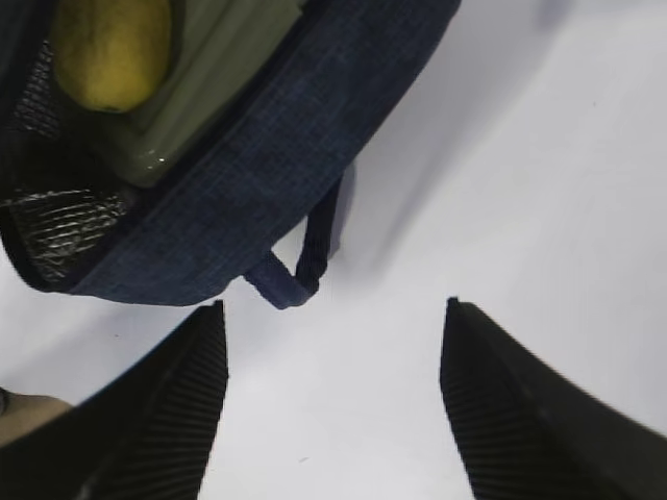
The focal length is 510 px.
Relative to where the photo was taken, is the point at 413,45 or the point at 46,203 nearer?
the point at 413,45

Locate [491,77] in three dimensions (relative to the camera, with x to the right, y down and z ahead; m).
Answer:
(0.078, -0.077, 0.258)

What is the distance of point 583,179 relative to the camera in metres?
0.247

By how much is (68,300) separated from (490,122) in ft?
0.960

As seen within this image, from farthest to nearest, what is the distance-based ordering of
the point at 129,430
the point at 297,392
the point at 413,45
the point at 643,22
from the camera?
the point at 297,392, the point at 643,22, the point at 413,45, the point at 129,430

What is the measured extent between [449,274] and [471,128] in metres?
0.076

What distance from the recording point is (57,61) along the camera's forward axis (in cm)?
21.2

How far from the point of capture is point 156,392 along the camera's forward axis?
8.1 cm

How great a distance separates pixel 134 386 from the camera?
82mm

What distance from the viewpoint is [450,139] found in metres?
0.265

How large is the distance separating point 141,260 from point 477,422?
141mm

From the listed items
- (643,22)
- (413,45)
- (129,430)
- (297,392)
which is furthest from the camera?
(297,392)

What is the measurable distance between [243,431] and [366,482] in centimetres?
8.0

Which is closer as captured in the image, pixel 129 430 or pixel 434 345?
pixel 129 430

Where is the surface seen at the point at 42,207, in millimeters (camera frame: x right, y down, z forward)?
(-151, -12, 265)

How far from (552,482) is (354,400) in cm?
23.4

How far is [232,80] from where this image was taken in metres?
0.228

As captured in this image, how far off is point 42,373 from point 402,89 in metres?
0.322

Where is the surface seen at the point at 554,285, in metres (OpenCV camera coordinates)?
(0.108, 0.027, 0.254)

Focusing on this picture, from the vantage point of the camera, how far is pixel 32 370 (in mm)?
361

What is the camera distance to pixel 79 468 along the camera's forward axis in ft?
0.198

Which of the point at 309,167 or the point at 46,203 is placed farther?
the point at 46,203

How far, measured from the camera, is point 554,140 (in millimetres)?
250
